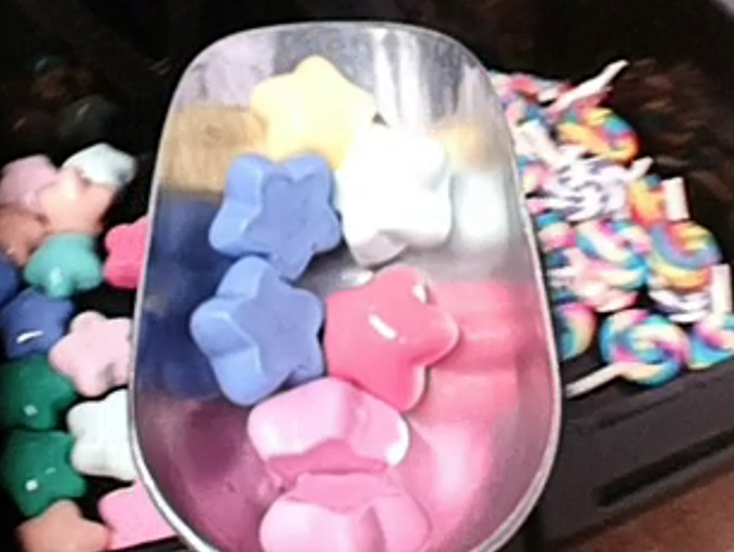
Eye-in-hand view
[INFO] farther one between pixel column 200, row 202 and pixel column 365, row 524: pixel column 200, row 202
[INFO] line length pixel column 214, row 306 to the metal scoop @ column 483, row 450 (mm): 44
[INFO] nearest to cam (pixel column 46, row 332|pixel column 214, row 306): pixel column 214, row 306
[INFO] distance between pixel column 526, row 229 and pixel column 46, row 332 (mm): 135
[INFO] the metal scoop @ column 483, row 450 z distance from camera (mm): 112
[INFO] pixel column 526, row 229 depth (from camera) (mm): 123
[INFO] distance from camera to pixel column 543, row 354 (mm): 111
